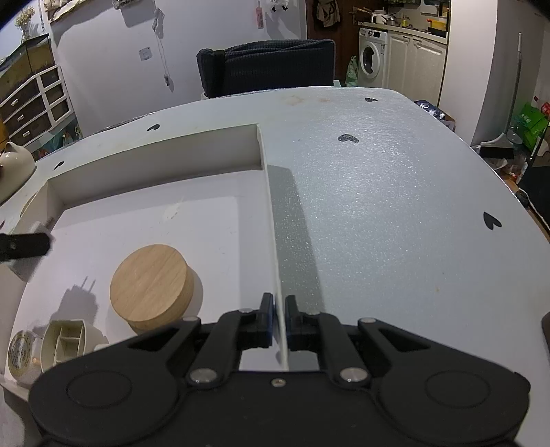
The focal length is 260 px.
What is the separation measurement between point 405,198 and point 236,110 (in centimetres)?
32.9

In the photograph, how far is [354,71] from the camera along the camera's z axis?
244.6 centimetres

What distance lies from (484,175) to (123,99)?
131.4 cm

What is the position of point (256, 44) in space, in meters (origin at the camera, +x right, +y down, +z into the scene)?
(-0.064, -0.510, 0.529)

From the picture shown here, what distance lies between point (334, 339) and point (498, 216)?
10.69 inches

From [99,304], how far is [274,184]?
0.668 ft

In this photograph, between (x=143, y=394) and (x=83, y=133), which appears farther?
(x=83, y=133)

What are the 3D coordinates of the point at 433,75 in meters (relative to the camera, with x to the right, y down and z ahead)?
(1.092, -1.167, 1.315)

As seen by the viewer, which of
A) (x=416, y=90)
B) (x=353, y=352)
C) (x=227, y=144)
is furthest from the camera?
(x=416, y=90)

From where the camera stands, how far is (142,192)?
0.877 feet

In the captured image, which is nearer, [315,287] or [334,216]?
[315,287]

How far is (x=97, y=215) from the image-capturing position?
0.822 ft

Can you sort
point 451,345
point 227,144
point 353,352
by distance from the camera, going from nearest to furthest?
point 353,352 < point 451,345 < point 227,144

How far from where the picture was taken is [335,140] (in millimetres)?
312

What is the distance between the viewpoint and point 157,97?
36.61 inches

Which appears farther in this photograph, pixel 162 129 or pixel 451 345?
pixel 162 129

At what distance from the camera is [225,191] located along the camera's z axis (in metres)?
0.253

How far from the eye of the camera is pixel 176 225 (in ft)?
0.741

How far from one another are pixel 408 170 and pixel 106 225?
1.142 ft

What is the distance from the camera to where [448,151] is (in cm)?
29.6

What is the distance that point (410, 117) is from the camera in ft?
1.214

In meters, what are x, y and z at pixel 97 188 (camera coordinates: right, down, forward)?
(-0.242, -0.066, 0.270)

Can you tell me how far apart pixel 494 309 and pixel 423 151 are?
23.0 centimetres
